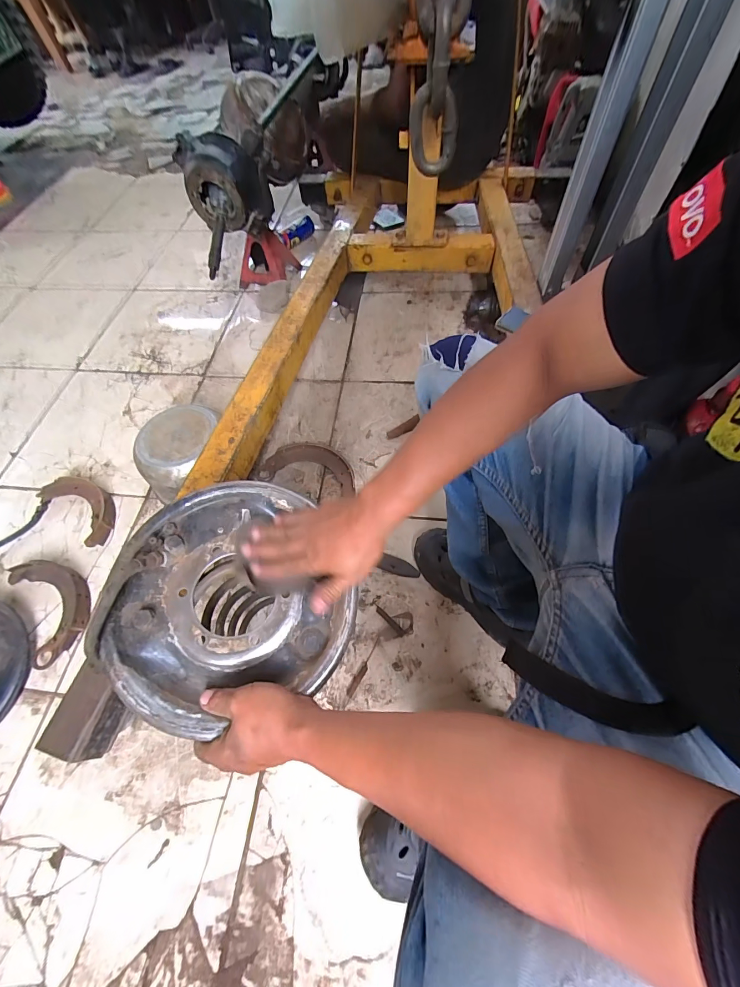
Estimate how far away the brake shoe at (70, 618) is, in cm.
72.2
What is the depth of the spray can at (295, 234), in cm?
135.9
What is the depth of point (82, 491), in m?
0.815
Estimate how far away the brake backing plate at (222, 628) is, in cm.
40.2
